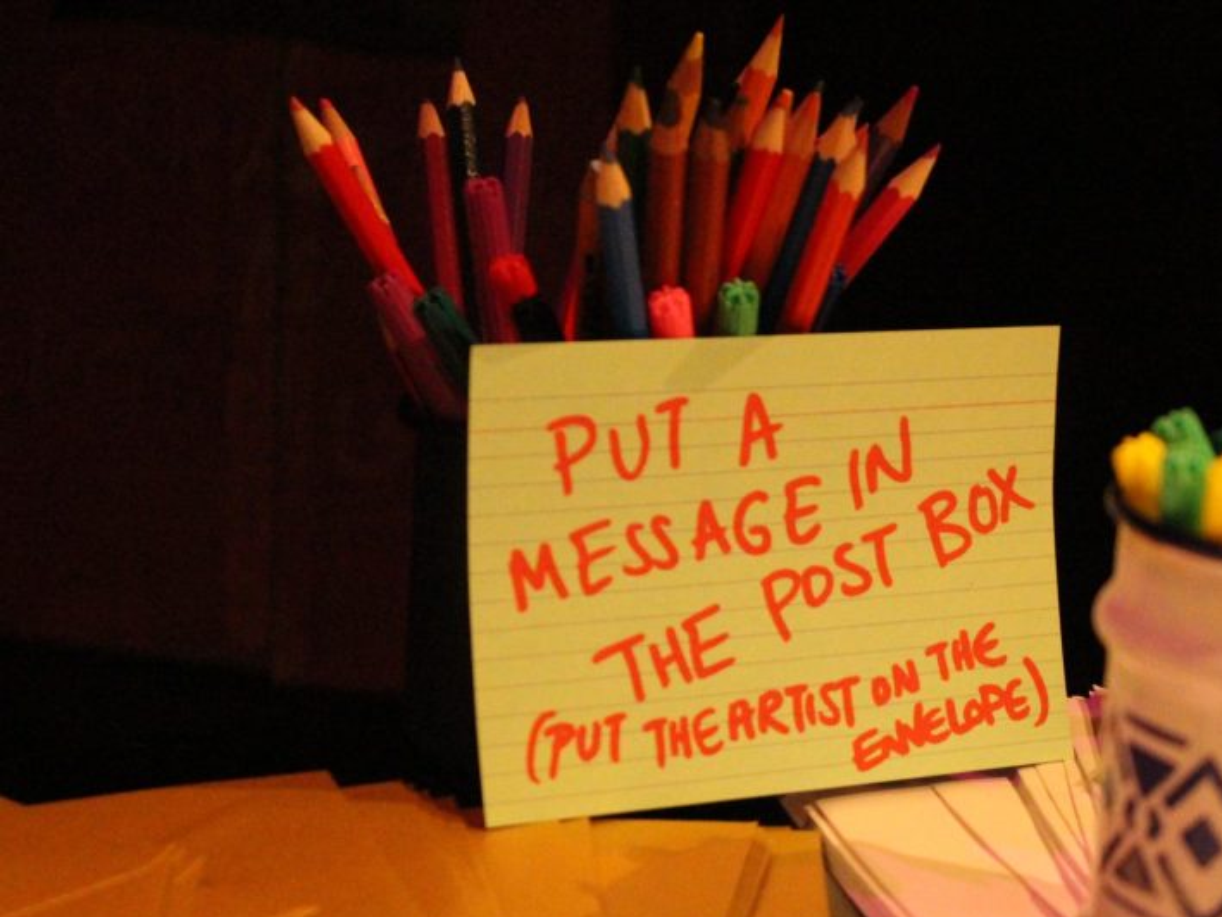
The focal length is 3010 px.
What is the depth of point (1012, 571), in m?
0.69
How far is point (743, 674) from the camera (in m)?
0.66
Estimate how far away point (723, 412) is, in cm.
65.2
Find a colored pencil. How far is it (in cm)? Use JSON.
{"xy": [462, 169], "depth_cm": 65.8}
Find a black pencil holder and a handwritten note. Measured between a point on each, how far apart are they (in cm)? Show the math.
Black pencil holder: pixel (440, 621), depth ≈ 65.1 cm
Handwritten note: pixel (759, 567), depth ≈ 65.8 cm
Offset across the image ≈ 7.0 cm
Depth offset = 65.8 - 65.1 = 0.7 cm
Straight-line distance = sqrt(offset across the image^2 + depth offset^2) = sqrt(7.0^2 + 0.7^2) = 7.0 cm
